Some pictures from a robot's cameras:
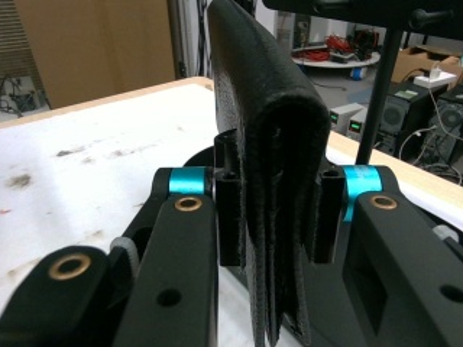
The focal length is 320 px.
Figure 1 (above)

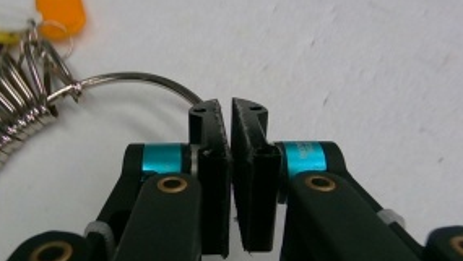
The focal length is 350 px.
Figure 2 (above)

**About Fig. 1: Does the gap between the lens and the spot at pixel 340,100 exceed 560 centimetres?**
Nope

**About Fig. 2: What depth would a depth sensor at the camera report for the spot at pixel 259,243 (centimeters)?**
The camera is 8.9 centimetres from the spot at pixel 259,243.

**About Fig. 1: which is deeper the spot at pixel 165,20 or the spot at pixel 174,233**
The spot at pixel 165,20 is the more distant one.

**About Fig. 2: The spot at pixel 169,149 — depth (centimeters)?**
Approximately 8.9 centimetres.

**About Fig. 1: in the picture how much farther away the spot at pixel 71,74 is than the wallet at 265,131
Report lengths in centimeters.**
Depth difference is 160.0 centimetres.

